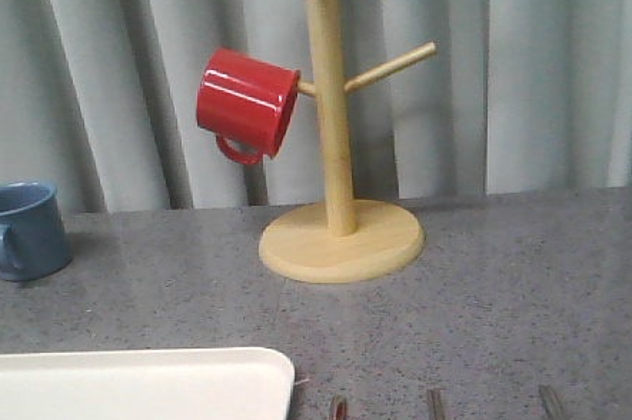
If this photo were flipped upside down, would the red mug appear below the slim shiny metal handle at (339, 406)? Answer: yes
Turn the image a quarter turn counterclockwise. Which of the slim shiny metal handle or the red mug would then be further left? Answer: the red mug
